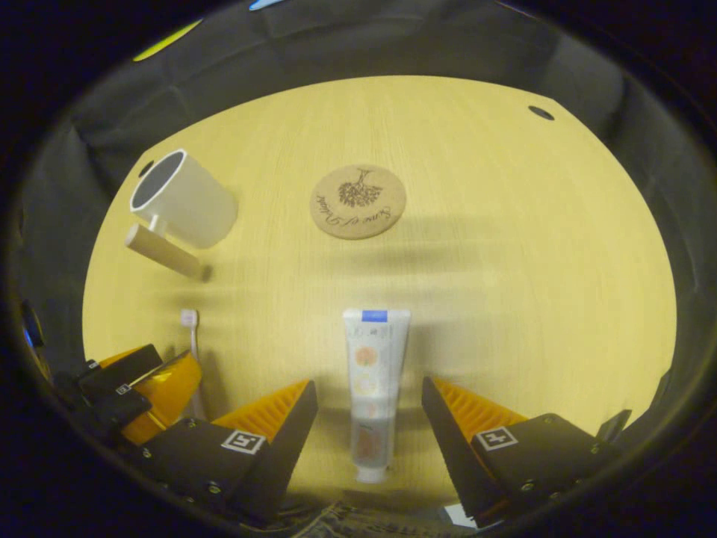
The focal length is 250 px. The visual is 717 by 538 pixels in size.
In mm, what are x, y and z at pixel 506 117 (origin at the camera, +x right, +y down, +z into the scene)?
(233, -281, 256)

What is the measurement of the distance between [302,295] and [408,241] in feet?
0.351

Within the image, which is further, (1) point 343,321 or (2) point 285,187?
(2) point 285,187

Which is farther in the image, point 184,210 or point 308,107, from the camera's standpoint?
point 308,107

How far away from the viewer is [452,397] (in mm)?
108

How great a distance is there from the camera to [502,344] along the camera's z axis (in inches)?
6.46

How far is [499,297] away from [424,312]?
0.068 meters

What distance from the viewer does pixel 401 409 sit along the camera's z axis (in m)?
0.160

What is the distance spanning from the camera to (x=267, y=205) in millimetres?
246

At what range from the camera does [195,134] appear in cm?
38.7

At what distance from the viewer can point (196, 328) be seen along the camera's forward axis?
0.692ft

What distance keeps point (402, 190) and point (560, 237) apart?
18.0cm

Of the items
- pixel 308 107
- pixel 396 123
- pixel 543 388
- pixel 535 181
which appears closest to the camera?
pixel 543 388

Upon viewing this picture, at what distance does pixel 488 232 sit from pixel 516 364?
13.8 centimetres

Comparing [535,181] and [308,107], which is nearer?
[535,181]

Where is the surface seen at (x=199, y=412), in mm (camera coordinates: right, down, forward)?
(-180, 178, 175)

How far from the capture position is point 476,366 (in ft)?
0.532

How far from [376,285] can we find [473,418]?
13.7 cm

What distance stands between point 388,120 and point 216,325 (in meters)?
0.356

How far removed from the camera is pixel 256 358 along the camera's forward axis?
0.191 m

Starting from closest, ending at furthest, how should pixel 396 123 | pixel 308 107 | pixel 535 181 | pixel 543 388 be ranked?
pixel 543 388 < pixel 535 181 < pixel 396 123 < pixel 308 107

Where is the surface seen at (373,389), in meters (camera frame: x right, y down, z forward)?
(0.010, 0.094, 0.145)

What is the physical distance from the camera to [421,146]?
0.808 feet
